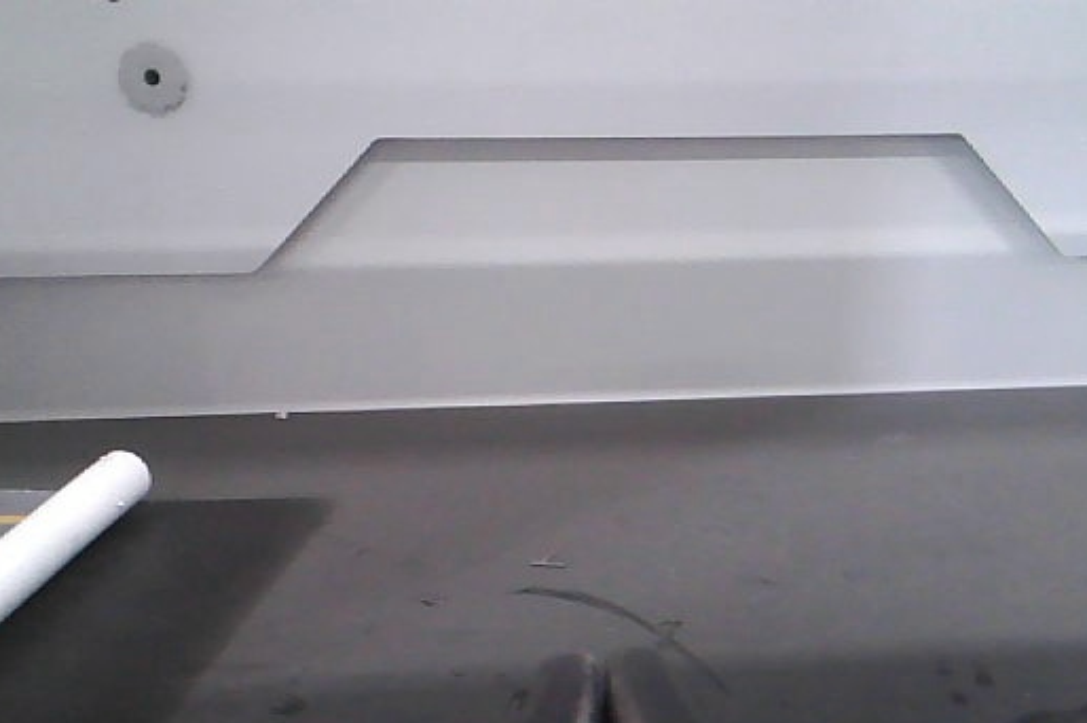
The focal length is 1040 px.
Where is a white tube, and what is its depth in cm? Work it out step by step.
Location: (43, 538)
Edges: (13, 528), (54, 574)
Size in pixels = √((54 - 13)² + (574 - 528)²) = 62 px
Actual size ≈ 3.4 cm
Depth = focal length · actual size / size in pixels = 1040 · 3.4 / 62 = 57.0 cm
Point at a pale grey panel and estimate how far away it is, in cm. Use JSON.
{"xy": [582, 72], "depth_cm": 88.9}
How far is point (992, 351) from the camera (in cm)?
102.9
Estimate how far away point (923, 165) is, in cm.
95.3
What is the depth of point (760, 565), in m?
0.629
